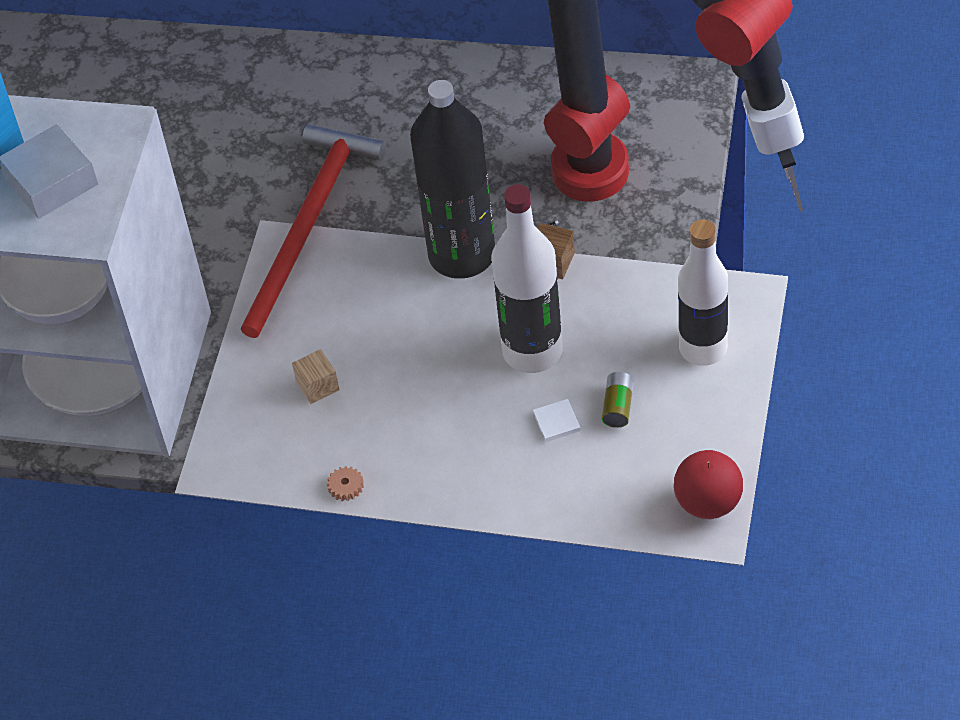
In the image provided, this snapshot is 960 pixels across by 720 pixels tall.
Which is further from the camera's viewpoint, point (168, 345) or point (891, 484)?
point (891, 484)

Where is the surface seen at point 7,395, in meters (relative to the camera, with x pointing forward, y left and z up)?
(3.093, 0.593, -0.045)

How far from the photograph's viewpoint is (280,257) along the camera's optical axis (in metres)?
3.166

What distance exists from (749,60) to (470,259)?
51.6 centimetres

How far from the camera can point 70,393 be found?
308.2 centimetres

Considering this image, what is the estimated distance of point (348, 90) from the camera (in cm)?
336.5

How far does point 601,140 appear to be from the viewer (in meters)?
3.132

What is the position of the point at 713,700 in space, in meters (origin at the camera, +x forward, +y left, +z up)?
(3.750, -0.355, -0.518)

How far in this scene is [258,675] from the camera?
3835 mm

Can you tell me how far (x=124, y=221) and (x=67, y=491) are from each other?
138.1 centimetres

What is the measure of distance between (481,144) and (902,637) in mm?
1235

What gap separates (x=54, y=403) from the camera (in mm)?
3054

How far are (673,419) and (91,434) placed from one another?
71.8cm

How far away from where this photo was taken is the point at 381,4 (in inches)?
132.62

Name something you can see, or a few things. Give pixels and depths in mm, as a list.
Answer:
- bottle (703,299): 2939 mm
- battery (617,399): 2988 mm

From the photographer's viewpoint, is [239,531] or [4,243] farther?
[239,531]

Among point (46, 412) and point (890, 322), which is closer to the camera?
point (46, 412)

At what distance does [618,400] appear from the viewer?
9.799ft
